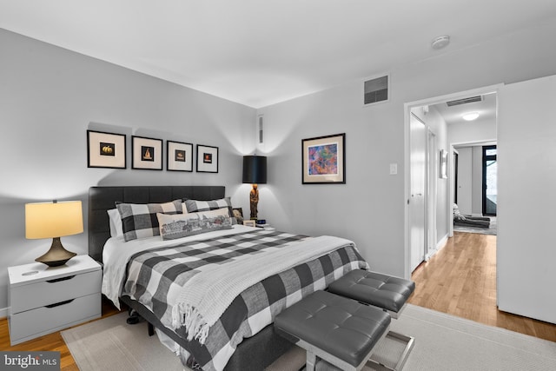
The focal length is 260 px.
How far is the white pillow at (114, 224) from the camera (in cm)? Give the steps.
Edges: (113, 208), (117, 237)
Physical size ≈ 30.9 cm
Apparent size = √((117 - 113)² + (237 - 208)²) = 29 px
Distance = focal length × physical size / apparent size = 260 × 30.9 / 29 = 277.0 cm
